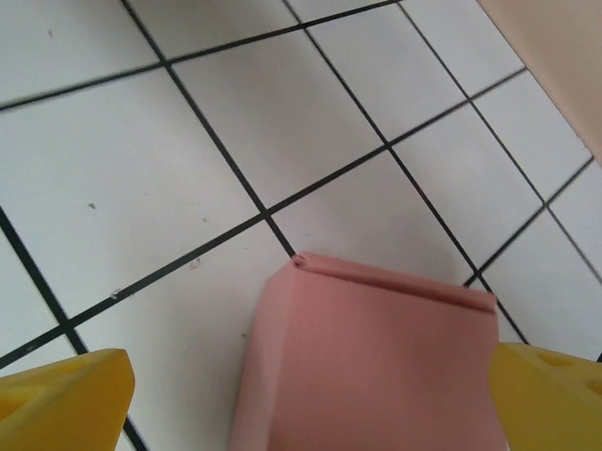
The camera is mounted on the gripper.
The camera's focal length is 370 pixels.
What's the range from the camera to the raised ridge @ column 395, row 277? approximately 16.1 cm
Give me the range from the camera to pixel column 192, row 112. approximately 19.8 cm
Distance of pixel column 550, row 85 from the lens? approximately 35.0 cm
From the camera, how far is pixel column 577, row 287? approximately 26.5 cm
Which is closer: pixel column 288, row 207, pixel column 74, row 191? pixel column 74, row 191
